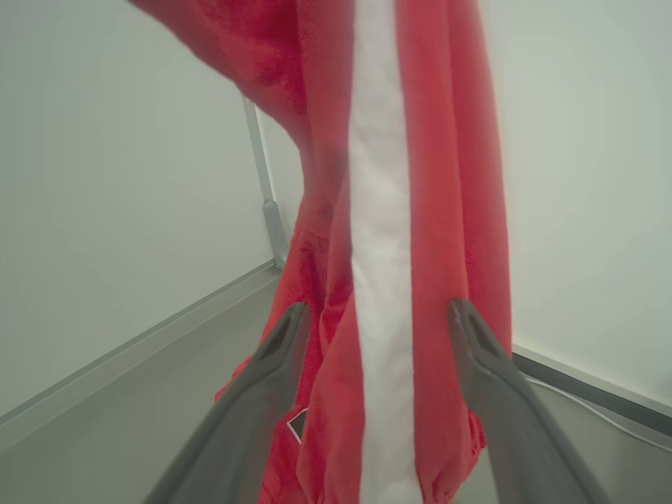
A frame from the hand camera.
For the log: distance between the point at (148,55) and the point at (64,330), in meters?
Somewhere around 0.516 meters.
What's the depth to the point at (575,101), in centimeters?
I'd say 44.5 centimeters.
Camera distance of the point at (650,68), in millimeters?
Around 377 millimeters.
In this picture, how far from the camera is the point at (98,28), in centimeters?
59.1 centimeters.
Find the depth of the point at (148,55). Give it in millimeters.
About 649 millimeters.
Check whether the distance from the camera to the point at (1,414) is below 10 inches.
no
